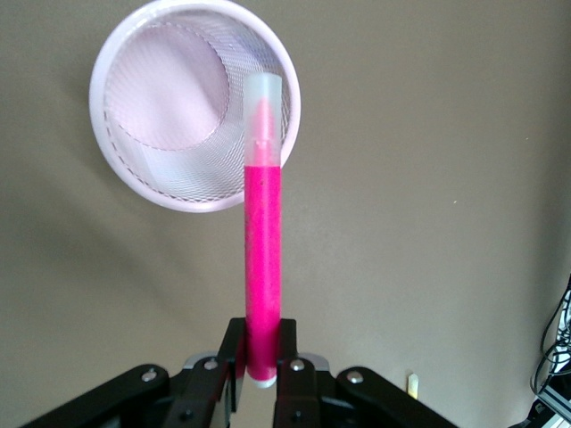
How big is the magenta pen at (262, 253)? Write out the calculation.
Physical size ≈ 12.6 cm
Endpoints: (262, 73), (262, 387)
Apparent size = 387 − 73 = 314 px
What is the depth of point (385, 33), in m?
0.284
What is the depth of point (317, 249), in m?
0.350
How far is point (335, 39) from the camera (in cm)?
26.5
